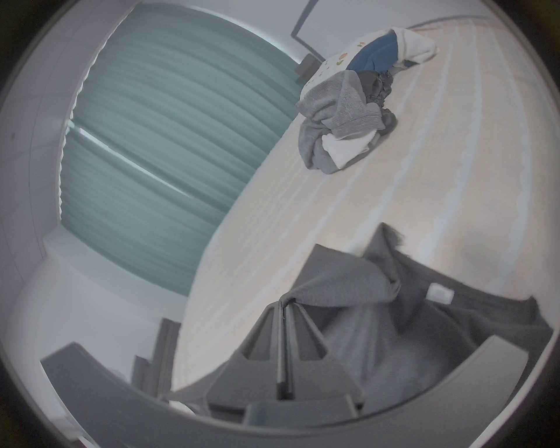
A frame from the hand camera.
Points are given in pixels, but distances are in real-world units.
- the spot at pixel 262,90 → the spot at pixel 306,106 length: 124.2 cm
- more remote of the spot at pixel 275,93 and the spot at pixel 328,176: the spot at pixel 275,93
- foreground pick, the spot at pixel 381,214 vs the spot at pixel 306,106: the spot at pixel 381,214
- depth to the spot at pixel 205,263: 104.1 cm
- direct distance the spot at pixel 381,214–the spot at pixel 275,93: 151.2 cm
